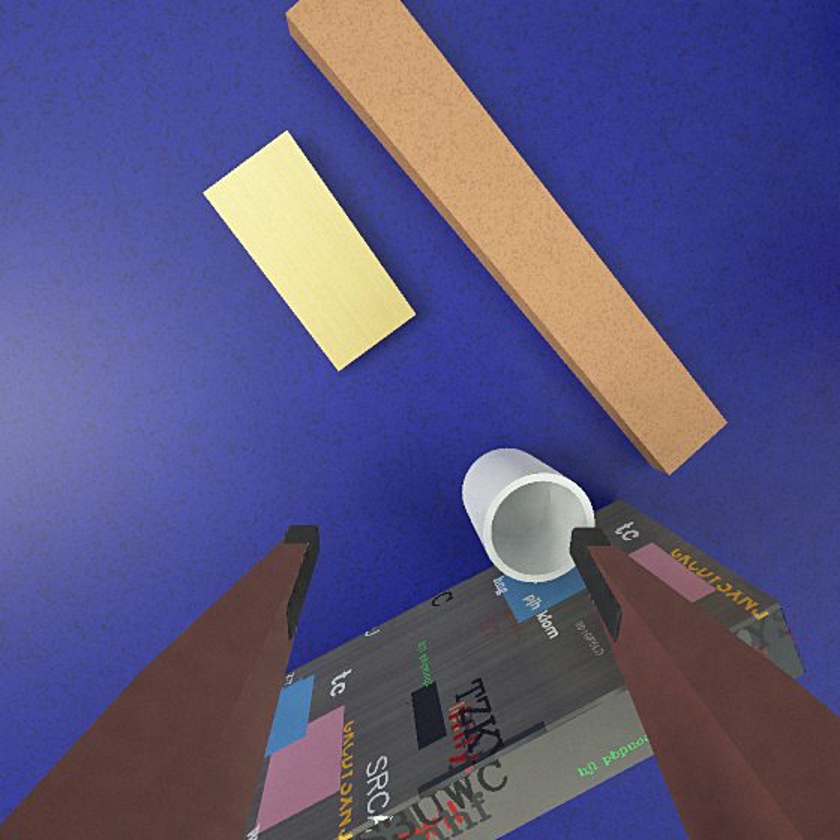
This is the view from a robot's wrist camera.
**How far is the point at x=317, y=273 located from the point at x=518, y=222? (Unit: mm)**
64

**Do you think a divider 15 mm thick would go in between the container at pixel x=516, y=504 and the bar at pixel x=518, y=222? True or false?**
true

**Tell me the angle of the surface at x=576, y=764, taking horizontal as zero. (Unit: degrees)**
0

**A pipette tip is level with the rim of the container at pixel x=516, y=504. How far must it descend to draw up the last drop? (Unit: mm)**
27

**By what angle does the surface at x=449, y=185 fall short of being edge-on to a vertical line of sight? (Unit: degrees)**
90

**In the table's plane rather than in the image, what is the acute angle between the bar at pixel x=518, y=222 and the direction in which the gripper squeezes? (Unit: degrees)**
46

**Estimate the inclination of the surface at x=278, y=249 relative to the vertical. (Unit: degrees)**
90

